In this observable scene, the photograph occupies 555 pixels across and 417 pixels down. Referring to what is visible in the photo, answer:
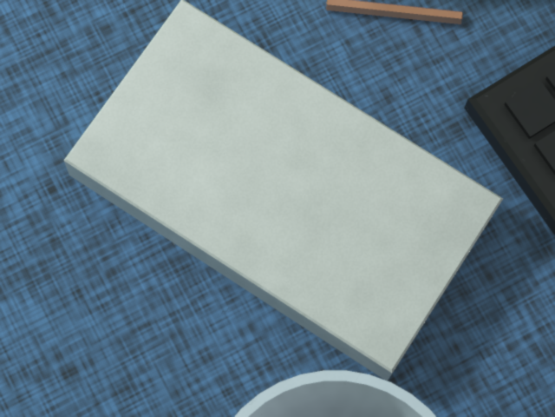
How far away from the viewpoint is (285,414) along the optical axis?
43.9 cm

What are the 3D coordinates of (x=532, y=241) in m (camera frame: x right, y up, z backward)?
(0.095, -0.012, -0.537)

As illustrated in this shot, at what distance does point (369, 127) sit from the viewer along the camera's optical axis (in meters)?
0.526

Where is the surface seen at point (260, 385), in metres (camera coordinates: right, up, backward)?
(-0.006, -0.064, -0.520)

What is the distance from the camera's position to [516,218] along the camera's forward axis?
539 mm

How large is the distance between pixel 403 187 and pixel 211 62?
0.085 meters

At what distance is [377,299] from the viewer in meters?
0.509

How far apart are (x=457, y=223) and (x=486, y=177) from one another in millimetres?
34

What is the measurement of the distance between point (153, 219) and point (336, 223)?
66 millimetres

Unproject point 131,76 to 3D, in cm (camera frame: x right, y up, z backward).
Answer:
(-5.4, 4.9, -53.0)

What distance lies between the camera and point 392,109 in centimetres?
55.0

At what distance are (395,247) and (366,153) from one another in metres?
0.036

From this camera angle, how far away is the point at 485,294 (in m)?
0.531

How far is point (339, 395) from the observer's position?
0.429m

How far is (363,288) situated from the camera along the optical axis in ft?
1.674

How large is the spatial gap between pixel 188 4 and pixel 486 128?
120 millimetres

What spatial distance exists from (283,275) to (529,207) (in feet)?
0.329

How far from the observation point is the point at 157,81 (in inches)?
20.84
